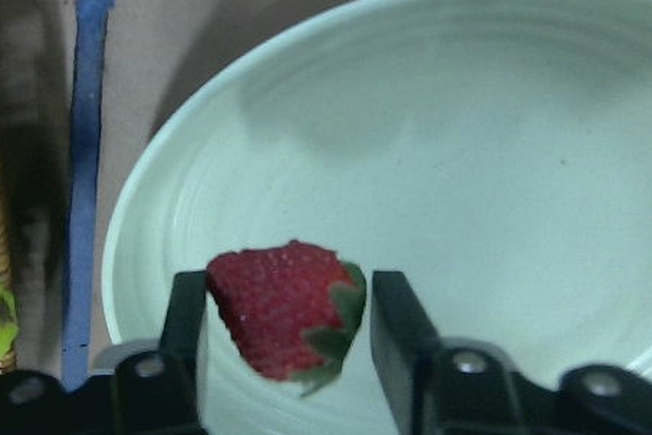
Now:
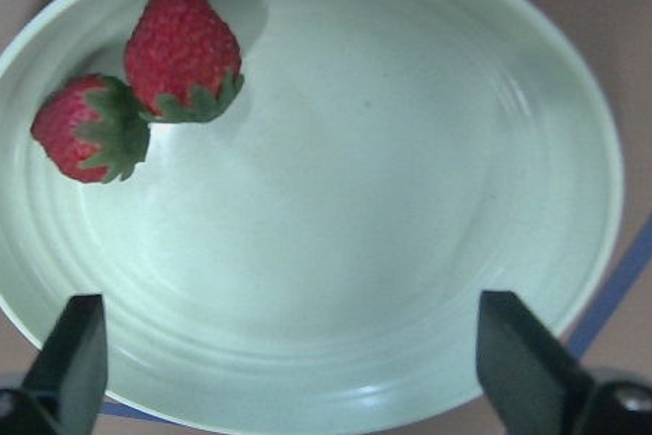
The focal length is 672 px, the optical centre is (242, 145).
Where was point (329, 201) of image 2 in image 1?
[494, 264]
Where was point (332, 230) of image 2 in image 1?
[491, 294]
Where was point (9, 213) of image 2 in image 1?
[144, 272]
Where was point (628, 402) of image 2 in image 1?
on the gripper
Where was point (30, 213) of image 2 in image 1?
[165, 271]
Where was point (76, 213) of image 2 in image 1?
hidden
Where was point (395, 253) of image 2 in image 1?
[558, 319]
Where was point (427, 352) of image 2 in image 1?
hidden
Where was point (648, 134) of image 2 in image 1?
out of view
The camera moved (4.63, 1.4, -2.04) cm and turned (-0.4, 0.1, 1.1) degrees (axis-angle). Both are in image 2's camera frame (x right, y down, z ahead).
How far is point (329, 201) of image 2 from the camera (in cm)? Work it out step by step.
Same point in image 1: (494, 264)
Lens distortion: small
Corrected for the turn = (494, 264) rotated by (0.4, -0.1, -1.1) degrees = (495, 254)
Parallax in x = 495 - 329 = 166 px
Pixels from centre = 495 - 242 = 253 px
Depth = (focal length * move right - pixels from centre * move ahead) / parallax = (672 * 4.63 - 253 * (-2.04)) / 166 = (3111.36 - (-516.12)) / 166 = 3627.48 / 166 = 21.9 cm
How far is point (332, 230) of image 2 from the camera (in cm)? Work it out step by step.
Same point in image 1: (491, 294)
Lens distortion: small
Corrected for the turn = (491, 294) rotated by (0.4, -0.1, -1.1) degrees = (492, 284)
Parallax in x = 492 - 332 = 160 px
Pixels from centre = 492 - 242 = 250 px
Depth = (focal length * move right - pixels from centre * move ahead) / parallax = (672 * 4.63 - 250 * (-2.04)) / 160 = (3111.36 - (-510)) / 160 = 3621.36 / 160 = 22.6 cm
